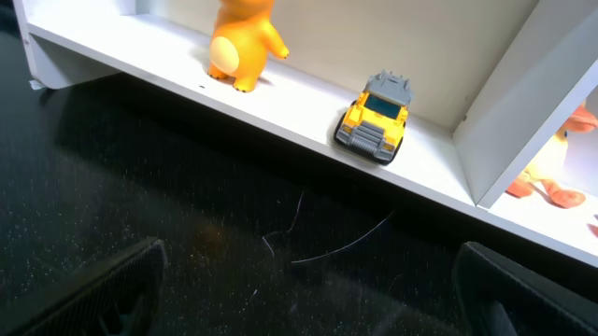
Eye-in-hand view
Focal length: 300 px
At what distance from the camera does the truck at [376, 119] appear (m)?
0.278
At what distance from the camera does the orange duck at [241, 42] appear (m)?
0.316
At what distance from the camera does the spot at pixel [22, 216] appear (m)?
0.253
At what distance from the camera does the spot at pixel [491, 149] appear (m)?
0.310
At what distance from the camera does the spot at pixel [114, 16] appear (m)?
0.439
At what distance from the camera does the spot at pixel [162, 309] appear (m)?
0.224
Report the depth value at the spot at pixel [294, 55]. (Unit: m)
0.463
